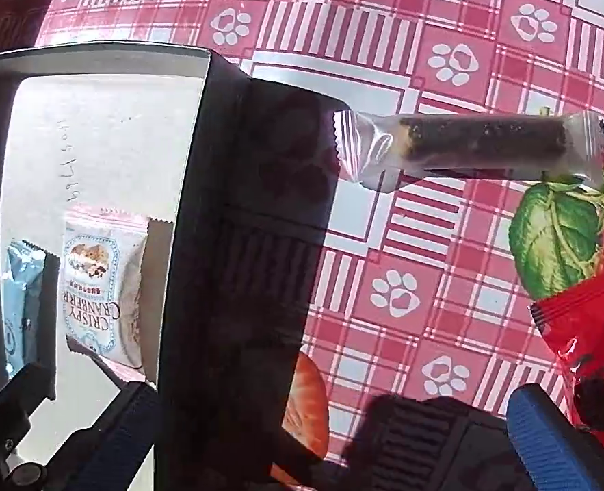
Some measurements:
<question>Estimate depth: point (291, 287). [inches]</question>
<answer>6.7 in</answer>
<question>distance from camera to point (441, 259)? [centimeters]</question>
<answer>15.2 cm</answer>
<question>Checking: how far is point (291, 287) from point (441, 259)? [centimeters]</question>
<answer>6.0 cm</answer>
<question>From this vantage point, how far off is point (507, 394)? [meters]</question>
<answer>0.148 m</answer>
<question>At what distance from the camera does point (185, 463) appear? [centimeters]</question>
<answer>19.5 cm</answer>
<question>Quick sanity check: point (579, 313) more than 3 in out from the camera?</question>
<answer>Yes</answer>
